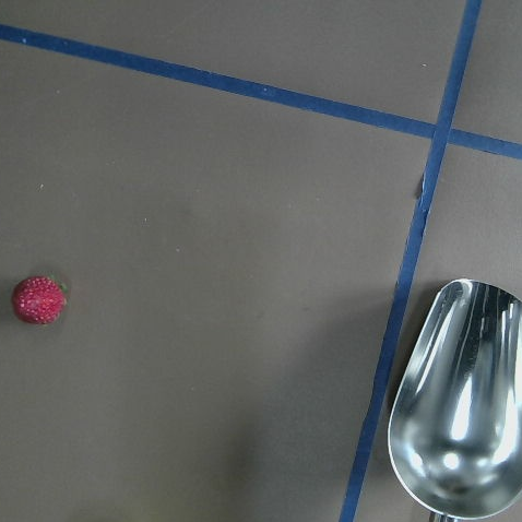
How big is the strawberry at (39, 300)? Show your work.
Real size: about 3.2 cm
Opposite edges: (39, 275), (39, 323)
Size in pixels = 323 - 275 = 48 px
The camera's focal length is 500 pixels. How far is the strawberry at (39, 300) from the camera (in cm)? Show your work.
Depth = focal length * real size / size in pixels = 500 * 3.2 / 48 = 33.3 cm
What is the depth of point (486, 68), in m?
0.340
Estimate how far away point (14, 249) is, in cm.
34.6
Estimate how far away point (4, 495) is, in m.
0.358
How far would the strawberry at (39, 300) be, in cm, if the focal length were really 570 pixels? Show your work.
Depth = focal length * real size / size in pixels = 570 * 3.2 / 48 = 38.0 cm
